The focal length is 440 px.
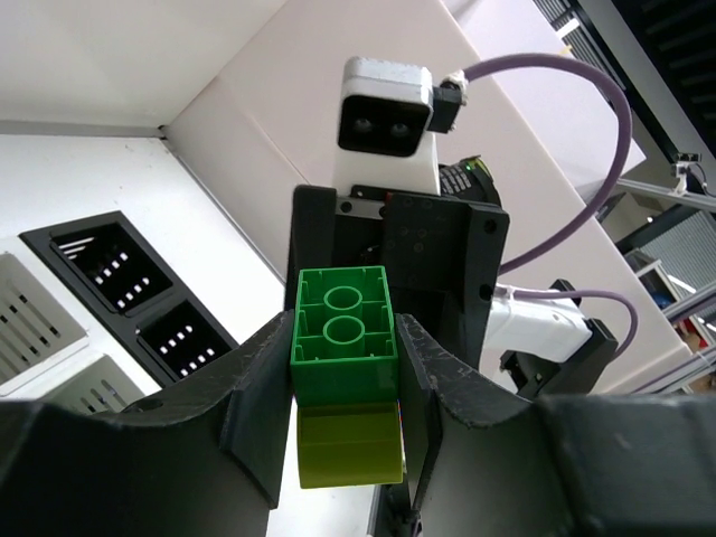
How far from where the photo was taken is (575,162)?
6.500 ft

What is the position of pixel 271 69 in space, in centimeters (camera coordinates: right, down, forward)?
(-17.3, -39.3, 83.6)

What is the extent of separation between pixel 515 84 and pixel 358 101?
2.018 m

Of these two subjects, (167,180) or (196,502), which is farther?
(167,180)

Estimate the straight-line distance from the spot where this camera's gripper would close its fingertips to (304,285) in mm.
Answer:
21

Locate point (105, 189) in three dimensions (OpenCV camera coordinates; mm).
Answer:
(-357, -119, 607)

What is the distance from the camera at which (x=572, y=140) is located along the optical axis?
1958mm

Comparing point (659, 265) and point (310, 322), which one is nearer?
point (310, 322)

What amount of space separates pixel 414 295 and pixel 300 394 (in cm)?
12.5

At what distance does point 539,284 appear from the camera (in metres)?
0.891

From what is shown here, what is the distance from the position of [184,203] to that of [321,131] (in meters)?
0.294

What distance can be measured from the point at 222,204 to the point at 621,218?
3.951 metres

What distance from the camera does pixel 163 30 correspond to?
2.004ft

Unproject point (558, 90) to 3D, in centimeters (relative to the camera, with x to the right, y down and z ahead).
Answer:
(87.1, -81.4, 191.3)

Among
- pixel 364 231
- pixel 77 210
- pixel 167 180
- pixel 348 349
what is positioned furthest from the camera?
pixel 167 180

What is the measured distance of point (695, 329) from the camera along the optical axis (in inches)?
109.67

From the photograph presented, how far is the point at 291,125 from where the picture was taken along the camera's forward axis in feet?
2.823

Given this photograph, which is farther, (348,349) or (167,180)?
(167,180)

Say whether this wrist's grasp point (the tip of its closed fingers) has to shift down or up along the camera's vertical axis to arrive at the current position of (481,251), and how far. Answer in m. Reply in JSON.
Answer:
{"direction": "up", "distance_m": 0.028}

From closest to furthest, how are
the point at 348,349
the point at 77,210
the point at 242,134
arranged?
the point at 348,349
the point at 77,210
the point at 242,134

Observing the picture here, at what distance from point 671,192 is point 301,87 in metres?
1.339

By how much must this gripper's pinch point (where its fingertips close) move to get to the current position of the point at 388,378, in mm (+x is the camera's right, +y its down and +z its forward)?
(14, 14, -22)

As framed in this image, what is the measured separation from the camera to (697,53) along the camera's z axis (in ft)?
10.117

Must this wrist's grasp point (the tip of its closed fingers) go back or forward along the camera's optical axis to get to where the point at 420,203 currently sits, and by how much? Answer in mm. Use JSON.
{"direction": "forward", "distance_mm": 70}

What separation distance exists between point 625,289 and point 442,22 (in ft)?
2.047

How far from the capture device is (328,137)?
856mm

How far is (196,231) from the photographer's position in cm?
73.4
